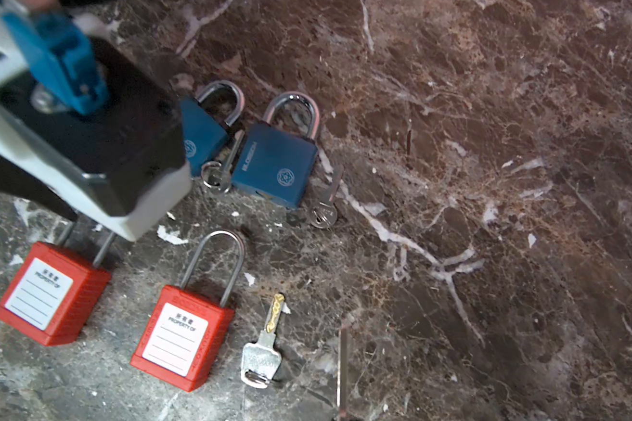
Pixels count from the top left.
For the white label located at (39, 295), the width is 1.1 inches.
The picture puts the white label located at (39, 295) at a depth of 7.3 inches.
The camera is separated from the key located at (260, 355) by 7.8 inches.
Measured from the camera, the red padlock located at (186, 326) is 7.2 inches away.
